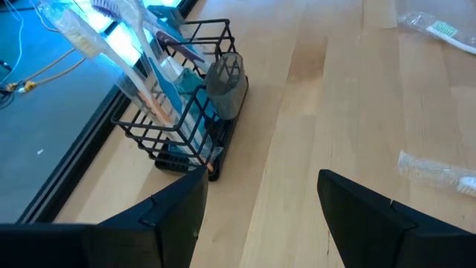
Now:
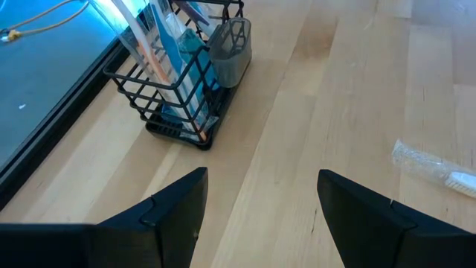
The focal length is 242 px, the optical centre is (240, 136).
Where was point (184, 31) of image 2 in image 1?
[182, 72]
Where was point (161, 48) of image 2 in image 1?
[161, 91]
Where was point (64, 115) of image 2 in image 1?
[77, 161]
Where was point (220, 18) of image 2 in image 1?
[214, 55]
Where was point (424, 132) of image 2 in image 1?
[427, 140]
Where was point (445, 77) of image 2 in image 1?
[440, 82]
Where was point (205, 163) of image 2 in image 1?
[215, 194]
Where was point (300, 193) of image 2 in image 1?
[311, 215]
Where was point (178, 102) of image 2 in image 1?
[181, 140]
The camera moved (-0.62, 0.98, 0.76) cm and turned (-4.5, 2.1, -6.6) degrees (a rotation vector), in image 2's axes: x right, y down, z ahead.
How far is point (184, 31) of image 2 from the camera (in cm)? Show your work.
Match in image 1: (182, 72)
Lens distortion: small
Without the rotation = (182, 72) rotated by (4.5, -2.1, 6.6) degrees = (180, 43)
Disparity in y = 43 - 31 = 12 px
Pixels from centre = 43 - 136 = -93 px
Depth = (focal length × move down - pixels from centre × move ahead) / disparity = (242 × 0.98 - (-93) × 0.76) / 12 = (237.16 - (-70.68)) / 12 = 307.84 / 12 = 25.7 cm
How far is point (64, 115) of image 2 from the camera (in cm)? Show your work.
Match in image 1: (77, 161)
Lens distortion: small
Without the rotation = (77, 161) rotated by (4.5, -2.1, 6.6) degrees = (63, 123)
Disparity in y = 123 - 115 = 8 px, too small to triangulate
Depth ≈ 30.4 cm
